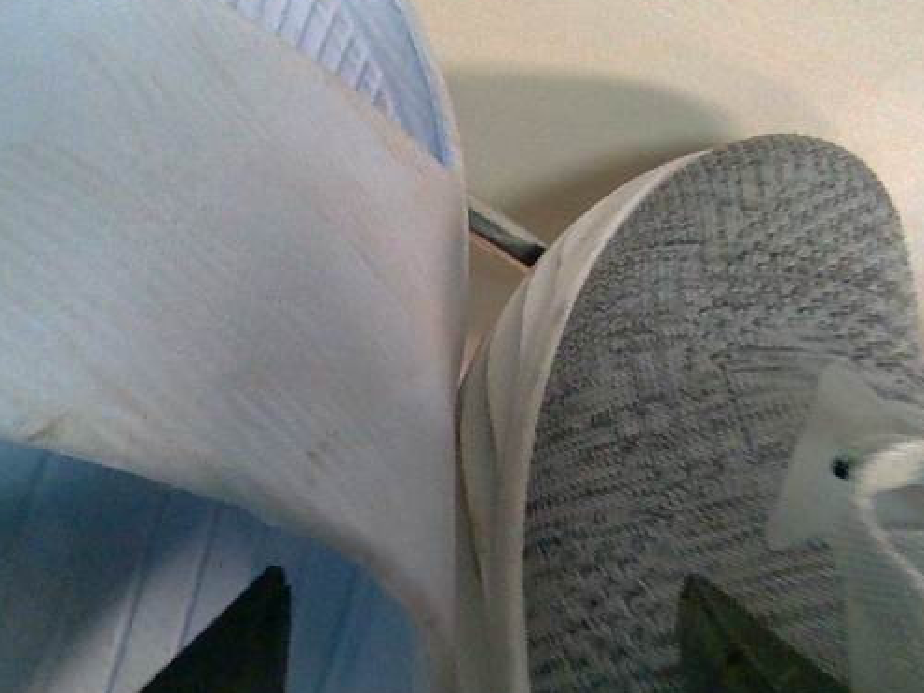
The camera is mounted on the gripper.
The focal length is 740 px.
**Which direction, left or right, would the sandal seen at (149, 287) need to go to end up on the other side of the grey shoe seen at (710, 382) as seen by the camera?**
right

**Which sideways nudge to the sandal seen at (149, 287) is the risky one with the grey shoe seen at (710, 382) nearby, right or left from the camera's view?**
right

**Assuming identical actual sizes, which would cover fewer pixels: the sandal seen at (149, 287) or the grey shoe seen at (710, 382)?**
the grey shoe

